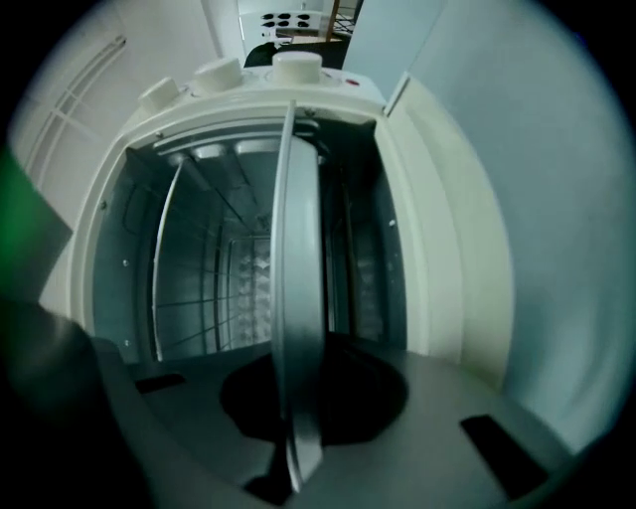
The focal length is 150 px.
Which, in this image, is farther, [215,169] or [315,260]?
[215,169]

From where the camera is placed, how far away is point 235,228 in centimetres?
25.3

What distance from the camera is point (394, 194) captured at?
0.258ft

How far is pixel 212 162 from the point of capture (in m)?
0.11

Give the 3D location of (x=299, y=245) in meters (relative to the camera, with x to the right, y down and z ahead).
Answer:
(-0.011, -0.007, 0.080)

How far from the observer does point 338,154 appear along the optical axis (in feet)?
0.38

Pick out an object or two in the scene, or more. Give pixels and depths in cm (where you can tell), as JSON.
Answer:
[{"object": "baking tray", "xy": [298, 287], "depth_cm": 7.6}, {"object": "wire rack", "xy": [162, 268]}]

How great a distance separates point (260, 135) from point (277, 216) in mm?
77

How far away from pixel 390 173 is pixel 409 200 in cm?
2.5

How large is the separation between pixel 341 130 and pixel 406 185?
0.226ft

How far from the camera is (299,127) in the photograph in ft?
0.32

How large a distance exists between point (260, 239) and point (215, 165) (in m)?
0.20

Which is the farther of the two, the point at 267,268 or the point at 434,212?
the point at 267,268

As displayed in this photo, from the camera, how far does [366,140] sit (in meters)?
0.10

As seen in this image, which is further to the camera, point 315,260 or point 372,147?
point 372,147

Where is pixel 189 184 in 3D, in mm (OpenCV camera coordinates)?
(-144, -81, 126)

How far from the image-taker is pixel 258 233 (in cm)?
28.5

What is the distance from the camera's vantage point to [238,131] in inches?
3.34
